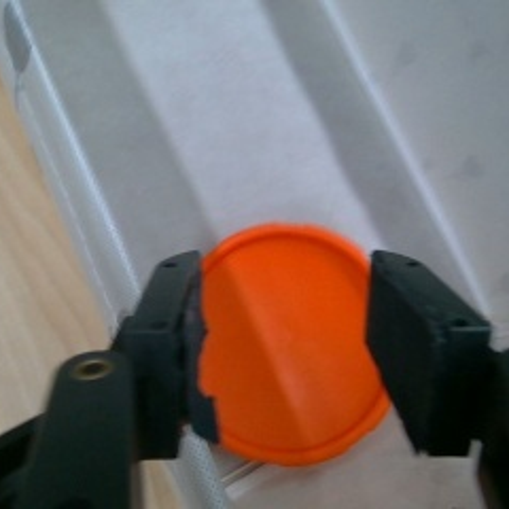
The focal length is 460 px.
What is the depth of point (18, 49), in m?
0.138
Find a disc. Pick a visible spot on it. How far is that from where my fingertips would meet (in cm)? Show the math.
Where the fingertips would meet: pixel (283, 281), depth ≈ 11.2 cm
Disc: pixel (281, 264), depth ≈ 30.5 cm
Ahead = object depth − fingertip depth = 30.5 − 11.2 = 19.3 cm
Right of the fingertips ≈ 1.3 cm
Down from the fingertips ≈ 0.0 cm
Straight-line distance = √(ahead² + right² + down²) = √(19.3² + 1.3² + 0.0²) = 19.3 cm
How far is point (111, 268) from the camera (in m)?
0.130
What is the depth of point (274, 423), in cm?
27.9
